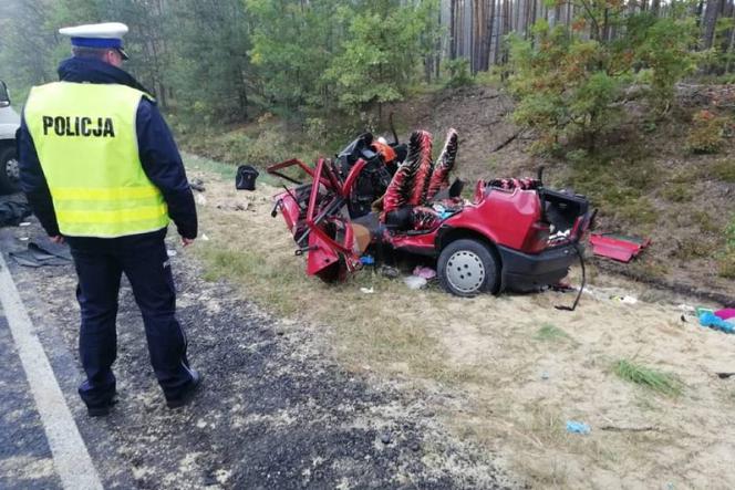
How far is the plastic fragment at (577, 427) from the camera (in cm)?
288.9
